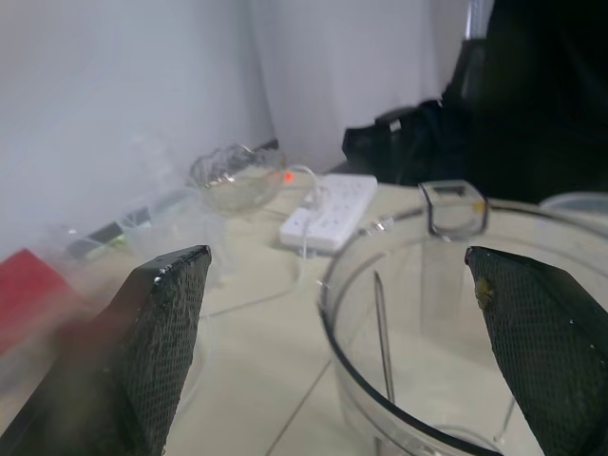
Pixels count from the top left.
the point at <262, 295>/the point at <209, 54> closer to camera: The point at <262, 295>.
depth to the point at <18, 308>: 33.9 cm.
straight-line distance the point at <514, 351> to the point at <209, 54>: 82.9 cm.
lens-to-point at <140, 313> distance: 6.1 cm.
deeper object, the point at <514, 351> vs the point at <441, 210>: The point at <441, 210>.
